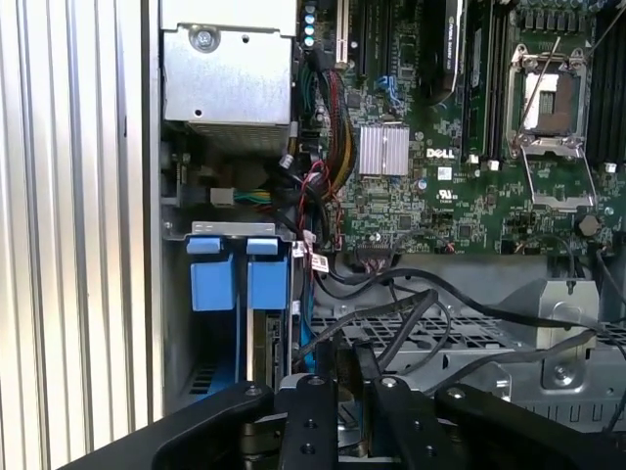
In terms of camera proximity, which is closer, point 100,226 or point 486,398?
point 486,398

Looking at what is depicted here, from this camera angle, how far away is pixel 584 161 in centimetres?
36.3

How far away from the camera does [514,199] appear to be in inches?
14.45

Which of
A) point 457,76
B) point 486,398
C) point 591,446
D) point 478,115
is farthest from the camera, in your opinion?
point 478,115

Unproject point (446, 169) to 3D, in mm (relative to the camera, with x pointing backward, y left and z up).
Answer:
(-355, -123, 65)

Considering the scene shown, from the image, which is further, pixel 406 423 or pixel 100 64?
pixel 100 64

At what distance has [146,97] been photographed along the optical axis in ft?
0.61

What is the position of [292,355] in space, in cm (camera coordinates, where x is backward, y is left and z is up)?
(-23.6, 1.2, -7.0)

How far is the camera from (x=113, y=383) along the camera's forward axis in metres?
0.35

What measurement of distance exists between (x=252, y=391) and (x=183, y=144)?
0.16 meters

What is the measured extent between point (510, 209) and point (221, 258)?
0.942ft

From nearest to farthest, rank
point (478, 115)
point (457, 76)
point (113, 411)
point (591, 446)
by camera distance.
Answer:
point (591, 446) → point (457, 76) → point (478, 115) → point (113, 411)

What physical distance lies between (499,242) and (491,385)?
171 millimetres

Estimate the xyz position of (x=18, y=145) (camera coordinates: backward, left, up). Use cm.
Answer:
(-33.1, 25.5, 8.2)

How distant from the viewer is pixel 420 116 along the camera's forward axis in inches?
13.73

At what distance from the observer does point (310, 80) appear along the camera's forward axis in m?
0.30

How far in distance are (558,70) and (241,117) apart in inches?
12.82

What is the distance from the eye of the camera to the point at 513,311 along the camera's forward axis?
31.7cm

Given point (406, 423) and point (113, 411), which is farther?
point (113, 411)

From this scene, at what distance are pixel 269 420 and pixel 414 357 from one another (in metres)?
0.21

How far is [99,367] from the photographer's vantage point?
1.156ft

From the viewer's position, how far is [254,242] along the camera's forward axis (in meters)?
0.21

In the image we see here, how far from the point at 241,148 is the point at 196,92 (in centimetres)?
9.2
